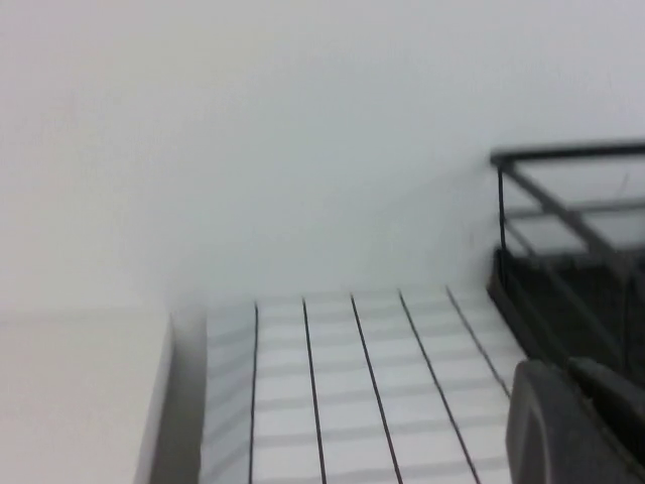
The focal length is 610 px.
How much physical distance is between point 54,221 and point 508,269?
43.6cm

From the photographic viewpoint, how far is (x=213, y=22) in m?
0.51

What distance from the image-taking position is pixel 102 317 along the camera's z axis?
0.61 metres

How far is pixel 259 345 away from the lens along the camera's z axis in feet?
1.82

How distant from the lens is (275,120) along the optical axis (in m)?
0.55

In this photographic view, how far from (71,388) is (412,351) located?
0.29m

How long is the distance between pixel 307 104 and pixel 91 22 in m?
0.19

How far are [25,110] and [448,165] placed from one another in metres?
0.38

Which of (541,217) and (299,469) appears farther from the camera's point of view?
(541,217)

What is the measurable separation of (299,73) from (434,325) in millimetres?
260

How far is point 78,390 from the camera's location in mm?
509

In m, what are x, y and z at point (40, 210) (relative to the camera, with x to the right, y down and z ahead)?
(-0.262, -0.035, 0.571)

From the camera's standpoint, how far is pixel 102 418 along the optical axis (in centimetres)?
47.8

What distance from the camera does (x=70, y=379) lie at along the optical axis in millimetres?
523

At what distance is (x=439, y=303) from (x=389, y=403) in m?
0.16

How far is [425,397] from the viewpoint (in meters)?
0.48

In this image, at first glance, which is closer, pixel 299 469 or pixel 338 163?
pixel 299 469

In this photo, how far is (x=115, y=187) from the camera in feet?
1.85

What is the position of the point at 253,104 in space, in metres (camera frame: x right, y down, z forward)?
(-0.063, -0.127, 0.544)

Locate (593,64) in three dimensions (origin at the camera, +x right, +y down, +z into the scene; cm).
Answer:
(24.4, -16.8, 56.4)

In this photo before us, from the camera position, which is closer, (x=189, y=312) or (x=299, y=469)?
(x=299, y=469)
